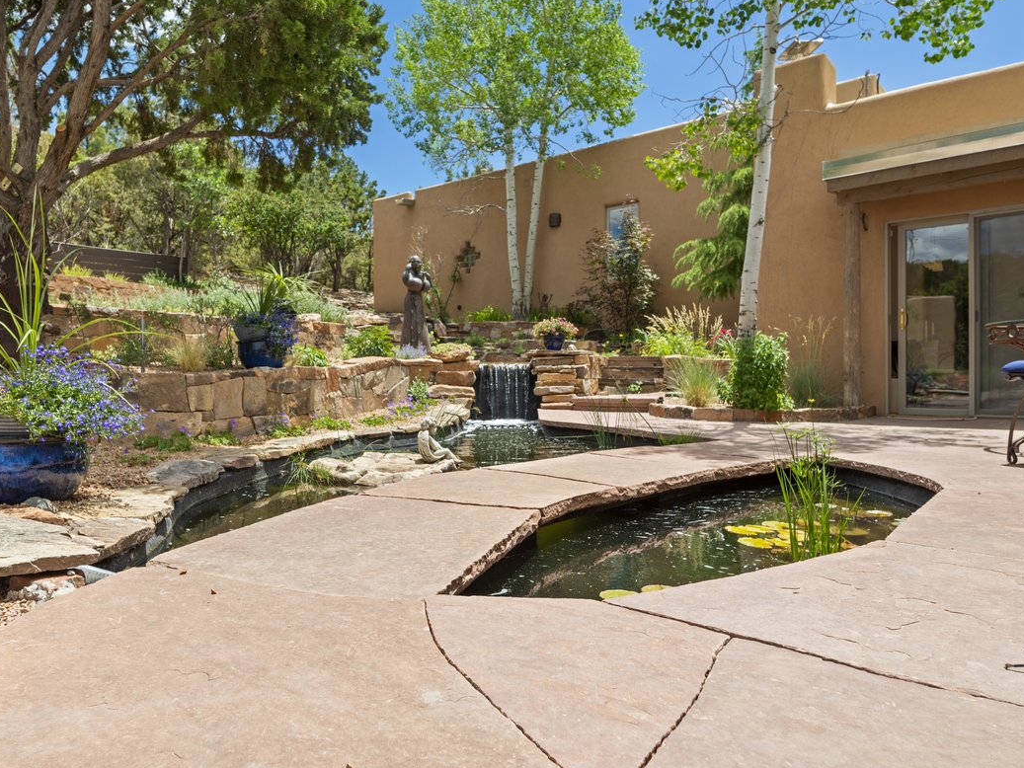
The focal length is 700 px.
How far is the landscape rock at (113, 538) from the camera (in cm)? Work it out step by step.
Opposite edges: (73, 536), (155, 528)
Actual size ≈ 30.9 cm
Size in pixels = √((155 - 73)² + (536 - 528)²) = 82 px
Depth = focal length × actual size / size in pixels = 700 × 30.9 / 82 = 263.8 cm
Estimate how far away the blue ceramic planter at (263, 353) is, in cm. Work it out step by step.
Opposite edges: (239, 359), (284, 358)
Actual size ≈ 40.1 cm
Size in pixels = √((284 - 239)² + (359 - 358)²) = 45 px
Depth = focal length × actual size / size in pixels = 700 × 40.1 / 45 = 623.8 cm
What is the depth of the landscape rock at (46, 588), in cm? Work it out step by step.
Opposite edges: (8, 591), (84, 583)
Actual size ≈ 23.3 cm
Size in pixels = √((84 - 8)² + (591 - 583)²) = 76 px
Depth = focal length × actual size / size in pixels = 700 × 23.3 / 76 = 214.6 cm
